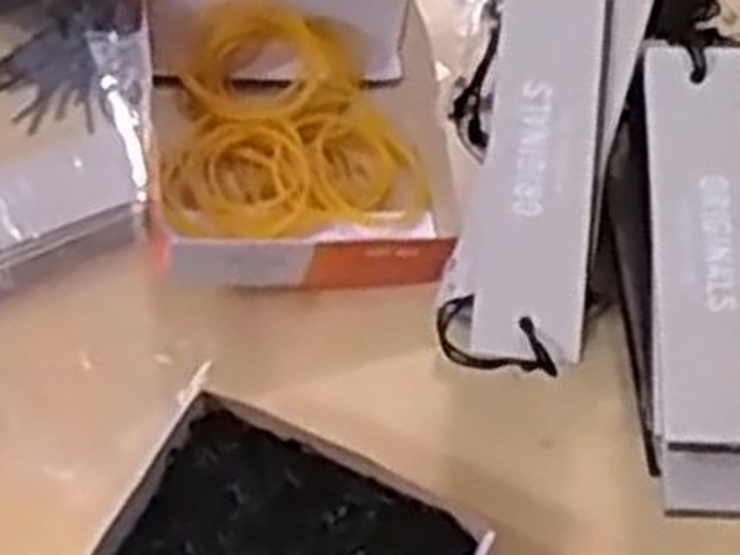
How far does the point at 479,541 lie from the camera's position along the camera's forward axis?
42.0 cm

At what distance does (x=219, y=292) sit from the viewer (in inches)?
18.93

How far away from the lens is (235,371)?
0.471m

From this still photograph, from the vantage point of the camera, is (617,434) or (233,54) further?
(233,54)

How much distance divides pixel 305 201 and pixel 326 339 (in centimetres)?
4.8

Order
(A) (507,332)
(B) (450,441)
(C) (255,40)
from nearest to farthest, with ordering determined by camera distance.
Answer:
(A) (507,332), (B) (450,441), (C) (255,40)

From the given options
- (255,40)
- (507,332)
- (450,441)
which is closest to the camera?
(507,332)

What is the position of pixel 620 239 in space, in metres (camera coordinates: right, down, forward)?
(0.083, -0.013, 0.470)

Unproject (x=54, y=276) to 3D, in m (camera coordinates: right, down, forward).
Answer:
(-0.109, 0.000, 0.486)

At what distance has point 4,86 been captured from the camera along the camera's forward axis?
1.741 feet

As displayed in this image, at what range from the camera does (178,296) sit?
481 millimetres

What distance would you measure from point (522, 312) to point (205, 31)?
0.555 feet

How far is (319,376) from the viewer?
474 mm

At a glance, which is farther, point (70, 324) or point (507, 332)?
point (70, 324)

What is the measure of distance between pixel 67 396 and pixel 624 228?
193 millimetres

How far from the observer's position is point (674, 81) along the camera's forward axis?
0.443 meters

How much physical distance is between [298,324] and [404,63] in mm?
110

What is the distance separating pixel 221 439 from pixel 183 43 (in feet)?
0.482

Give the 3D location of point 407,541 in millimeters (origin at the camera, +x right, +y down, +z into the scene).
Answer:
(11, 80, 429)

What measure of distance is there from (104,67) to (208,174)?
0.066 meters

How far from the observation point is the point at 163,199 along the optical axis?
47.9 cm

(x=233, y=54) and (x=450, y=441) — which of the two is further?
(x=233, y=54)

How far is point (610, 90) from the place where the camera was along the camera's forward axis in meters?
0.439
